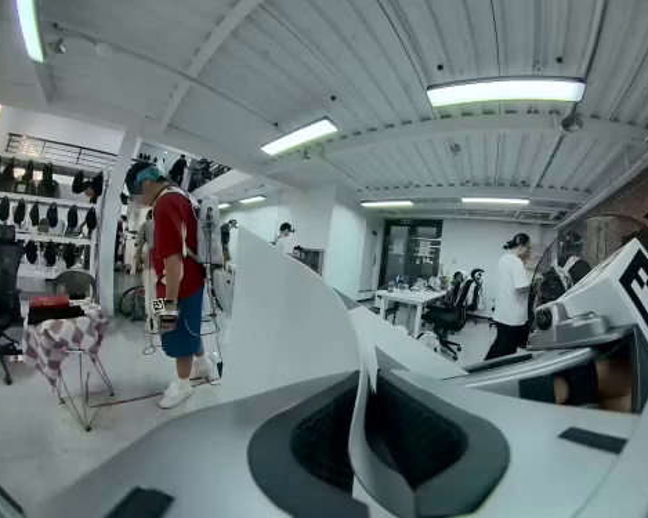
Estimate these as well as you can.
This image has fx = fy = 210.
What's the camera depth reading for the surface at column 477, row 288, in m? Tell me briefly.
3.66 m.
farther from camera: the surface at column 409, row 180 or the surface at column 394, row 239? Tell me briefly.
The surface at column 394, row 239, it's more distant.
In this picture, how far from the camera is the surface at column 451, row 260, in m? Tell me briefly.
Approximately 4.37 m.
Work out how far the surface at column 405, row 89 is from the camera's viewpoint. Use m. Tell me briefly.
It's about 1.61 m away.
